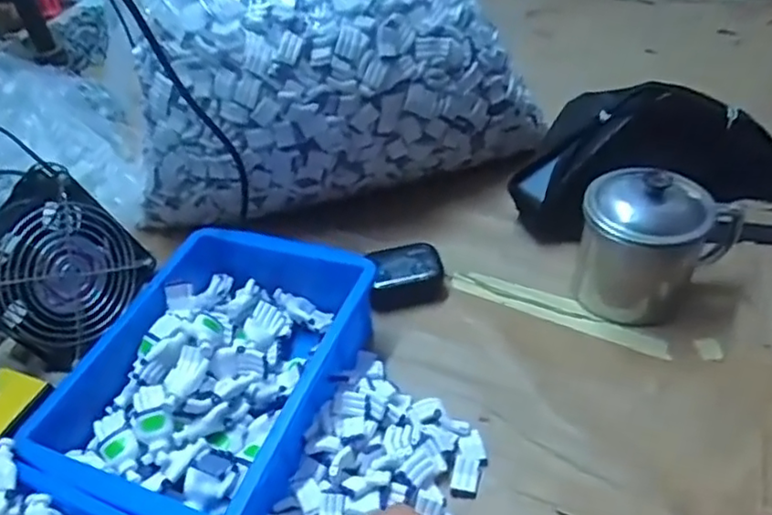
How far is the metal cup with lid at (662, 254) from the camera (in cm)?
49.8
